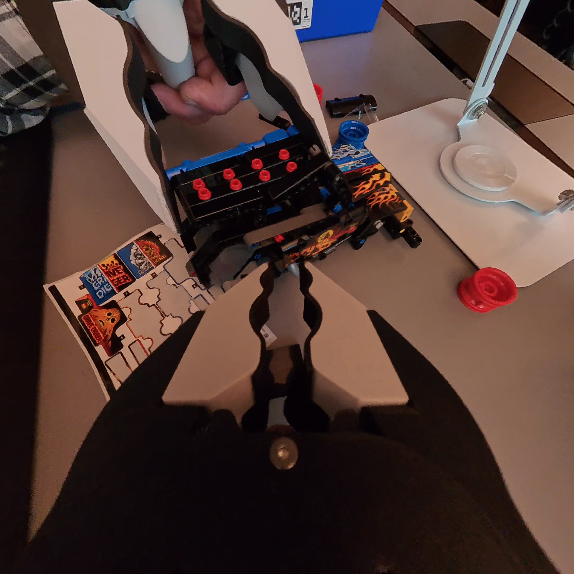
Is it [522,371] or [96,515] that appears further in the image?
[522,371]

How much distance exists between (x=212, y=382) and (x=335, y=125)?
0.310 meters

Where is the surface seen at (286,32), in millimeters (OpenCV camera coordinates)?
(0, -126, 119)

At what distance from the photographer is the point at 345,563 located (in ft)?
0.121

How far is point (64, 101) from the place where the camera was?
266 mm

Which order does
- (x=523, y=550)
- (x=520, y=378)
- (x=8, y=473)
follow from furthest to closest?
(x=520, y=378) → (x=8, y=473) → (x=523, y=550)

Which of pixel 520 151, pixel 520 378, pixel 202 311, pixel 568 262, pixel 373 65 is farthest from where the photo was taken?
pixel 373 65

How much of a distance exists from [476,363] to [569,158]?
28.1 centimetres

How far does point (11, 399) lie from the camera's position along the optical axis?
0.479 ft

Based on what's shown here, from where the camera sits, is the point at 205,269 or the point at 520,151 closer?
the point at 205,269

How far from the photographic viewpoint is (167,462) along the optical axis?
0.157 feet

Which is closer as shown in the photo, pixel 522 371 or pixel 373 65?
pixel 522 371

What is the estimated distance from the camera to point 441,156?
25.0 cm

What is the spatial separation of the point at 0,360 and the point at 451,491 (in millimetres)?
235

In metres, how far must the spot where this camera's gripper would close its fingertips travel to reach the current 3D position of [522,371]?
0.186

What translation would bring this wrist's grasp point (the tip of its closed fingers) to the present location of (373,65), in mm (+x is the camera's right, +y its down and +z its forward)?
(118, -291, 180)

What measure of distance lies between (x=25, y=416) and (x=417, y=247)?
306 millimetres

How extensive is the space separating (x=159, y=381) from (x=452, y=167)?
1.009 ft

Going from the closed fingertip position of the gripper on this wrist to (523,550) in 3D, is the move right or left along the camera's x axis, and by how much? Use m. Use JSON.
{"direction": "right", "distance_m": 0.039}

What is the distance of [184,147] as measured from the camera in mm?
255

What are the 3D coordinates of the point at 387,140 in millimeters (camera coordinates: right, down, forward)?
(110, -161, 265)

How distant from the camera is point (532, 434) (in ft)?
0.516

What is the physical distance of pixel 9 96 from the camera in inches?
7.65

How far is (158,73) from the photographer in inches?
6.57

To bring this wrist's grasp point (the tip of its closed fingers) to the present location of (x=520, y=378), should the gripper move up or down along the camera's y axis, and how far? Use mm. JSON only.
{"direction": "down", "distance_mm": 80}

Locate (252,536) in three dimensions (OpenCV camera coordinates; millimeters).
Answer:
(-6, 41, 39)

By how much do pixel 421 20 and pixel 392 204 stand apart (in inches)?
18.33
